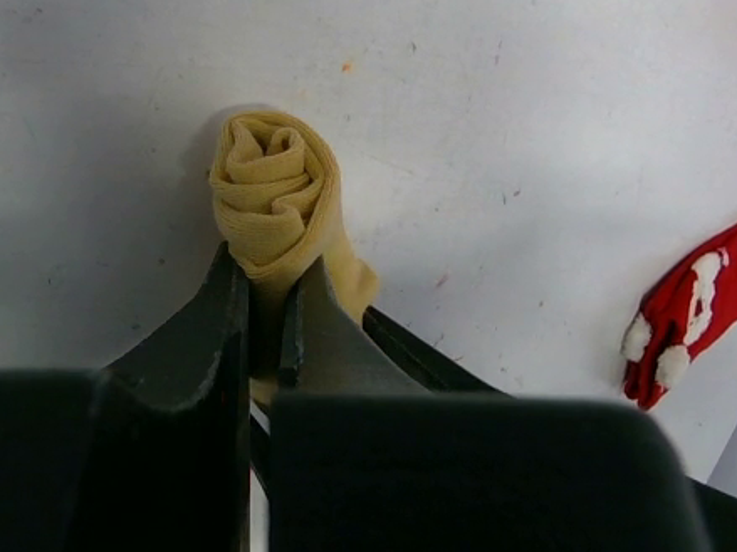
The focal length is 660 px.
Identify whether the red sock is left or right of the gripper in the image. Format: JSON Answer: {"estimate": "right"}
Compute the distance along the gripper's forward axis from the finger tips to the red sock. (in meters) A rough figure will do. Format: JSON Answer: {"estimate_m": 0.10}
